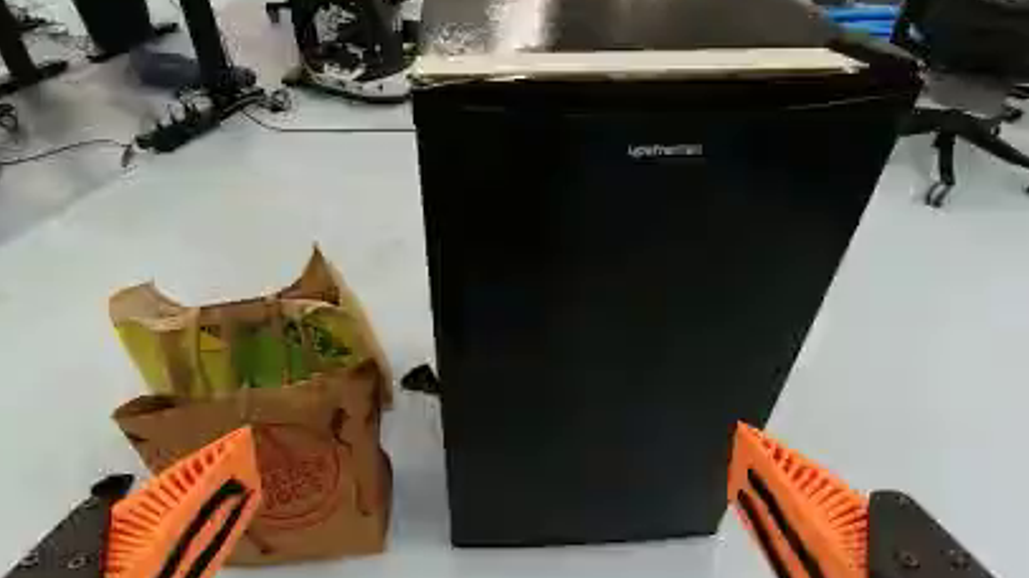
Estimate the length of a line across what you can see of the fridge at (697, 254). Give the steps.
Physical span ≈ 45.4 cm
Opposite edges: (427, 254), (845, 254)
Apparent span = 845 - 427 = 418 px
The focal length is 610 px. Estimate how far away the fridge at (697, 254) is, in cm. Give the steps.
Depth = focal length * physical span / apparent span = 610 * 45.4 / 418 = 66.3 cm
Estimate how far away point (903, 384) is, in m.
1.320
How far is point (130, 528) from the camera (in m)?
0.131
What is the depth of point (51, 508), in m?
1.101
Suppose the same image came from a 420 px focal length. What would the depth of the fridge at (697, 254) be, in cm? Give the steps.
Depth = focal length * physical span / apparent span = 420 * 45.4 / 418 = 45.6 cm
